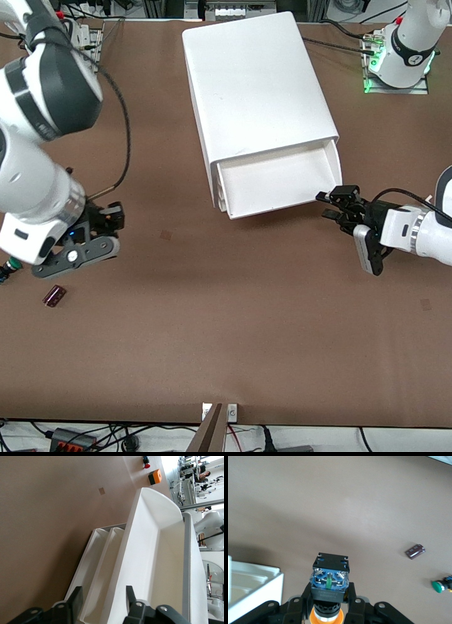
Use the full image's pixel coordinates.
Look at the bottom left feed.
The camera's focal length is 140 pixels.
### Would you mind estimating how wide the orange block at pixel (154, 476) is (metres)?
Approx. 0.089 m.

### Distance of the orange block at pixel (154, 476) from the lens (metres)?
Approx. 0.885 m.

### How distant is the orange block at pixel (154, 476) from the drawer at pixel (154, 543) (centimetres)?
Approx. 72.0 cm.

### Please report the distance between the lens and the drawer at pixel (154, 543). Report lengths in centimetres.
Approx. 33.4 cm.

